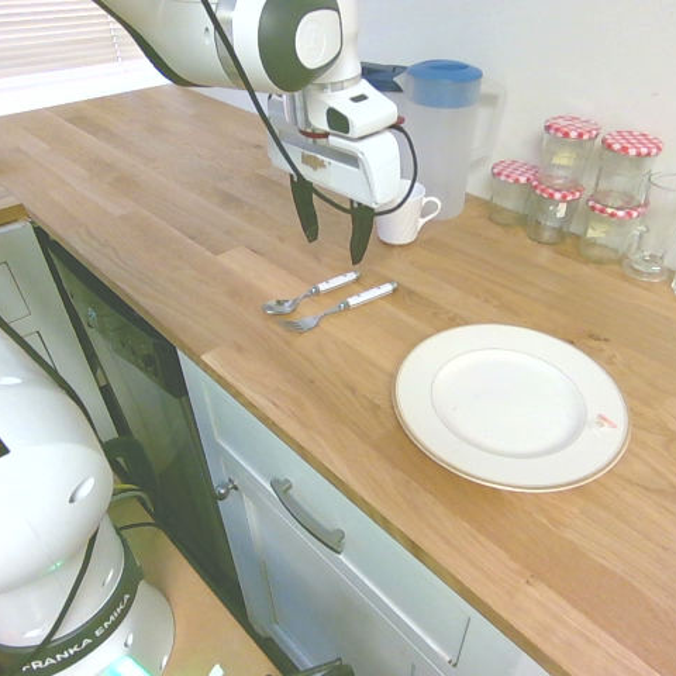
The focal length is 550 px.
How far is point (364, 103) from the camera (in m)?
0.57
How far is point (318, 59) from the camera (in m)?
0.49
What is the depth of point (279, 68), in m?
0.47
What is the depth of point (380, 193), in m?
0.60
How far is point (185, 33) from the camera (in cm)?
48.8
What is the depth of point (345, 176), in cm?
62.6
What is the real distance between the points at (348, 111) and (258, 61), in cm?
11.6
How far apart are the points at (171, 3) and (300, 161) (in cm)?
22.3
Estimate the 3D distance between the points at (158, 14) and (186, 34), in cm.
2.7
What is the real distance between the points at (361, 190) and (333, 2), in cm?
18.6
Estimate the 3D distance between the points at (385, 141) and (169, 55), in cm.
22.1
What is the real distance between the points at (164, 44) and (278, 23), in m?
0.12
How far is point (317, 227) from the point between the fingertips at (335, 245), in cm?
4.2
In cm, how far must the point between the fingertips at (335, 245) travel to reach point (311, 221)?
4.7
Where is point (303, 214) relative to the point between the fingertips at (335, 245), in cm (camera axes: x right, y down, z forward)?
-4.3, -4.1, -0.2
